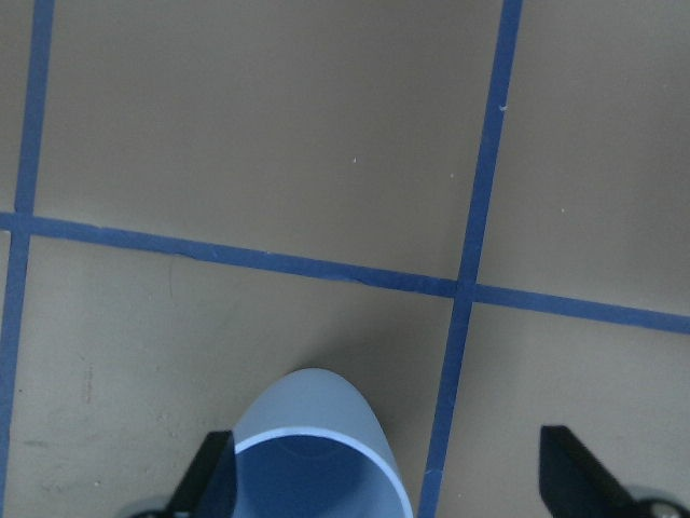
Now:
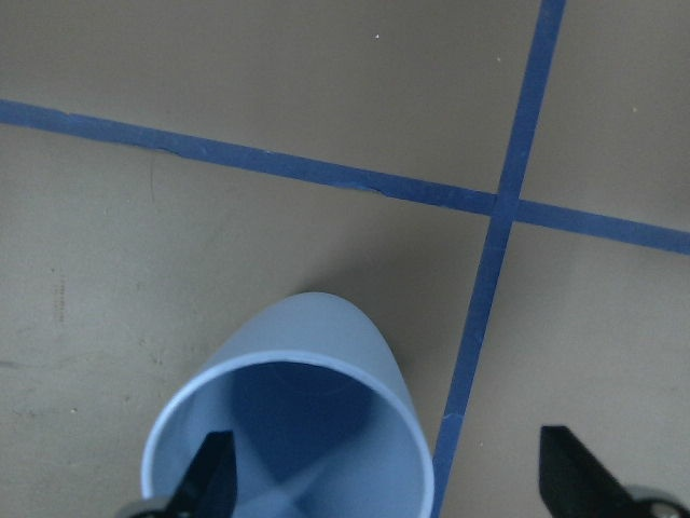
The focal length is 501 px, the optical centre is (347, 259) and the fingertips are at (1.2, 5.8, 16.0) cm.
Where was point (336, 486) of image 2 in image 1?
out of view
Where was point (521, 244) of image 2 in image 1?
[480, 321]
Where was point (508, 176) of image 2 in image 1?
[466, 265]
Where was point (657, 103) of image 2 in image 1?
[580, 204]
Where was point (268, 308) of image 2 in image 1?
[271, 384]
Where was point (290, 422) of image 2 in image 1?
[293, 485]
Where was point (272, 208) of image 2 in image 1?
[272, 299]
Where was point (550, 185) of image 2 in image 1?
[501, 271]
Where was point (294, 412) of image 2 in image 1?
[296, 476]
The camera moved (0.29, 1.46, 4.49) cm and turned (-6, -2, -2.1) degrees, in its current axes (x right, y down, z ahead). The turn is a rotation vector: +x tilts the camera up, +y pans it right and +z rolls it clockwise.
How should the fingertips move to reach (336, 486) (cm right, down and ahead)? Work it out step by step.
Same point in image 1: out of view, so can't triangulate
Depth by eye ≈ 18.3 cm
Right of the camera = (x − centre x) × depth ÷ focal length = (336 − 347) × 18.3 ÷ 501 = -0.4 cm
Down from the camera = (y − centre y) × depth ÷ focal length = (486 − 259) × 18.3 ÷ 501 = 8.3 cm
From the fingertips = (right, down, depth) − fingertips = (-0.4, 8.3, 18.3) − (1.2, 5.8, 16.0) = (-1.6, 2.5, 2.3) cm
Is that point where the fingertips would close? no
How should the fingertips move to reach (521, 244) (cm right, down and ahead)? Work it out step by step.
Same point in image 1: (480, 321)
Lens distortion: small
Without the rotation = (480, 321) rotated by (6, 2, 2.1) degrees = (496, 274)
Shift in y = 274 − 244 = 30 px
Pixels from centre = 274 − 259 = 15 px
Depth = (focal length × move down − pixels from centre × move ahead) ÷ shift = (501 × 1.46 − 15 × 4.49) ÷ 30 = (731.46 − 67.35) ÷ 30 = 664.11 ÷ 30 = 22.1 cm
Right of the camera = (x − centre x) × depth ÷ focal length = (521 − 347) × 22.1 ÷ 501 = 7.7 cm
Down from the camera = (y − centre y) × depth ÷ focal length = (244 − 259) × 22.1 ÷ 501 = -0.7 cm
From the fingertips = (right, down, depth) − fingertips = (7.7, -0.7, 22.1) − (1.2, 5.8, 16.0) = (6.5, -6.5, 6.1) cm
Is that point where the fingertips would close? no
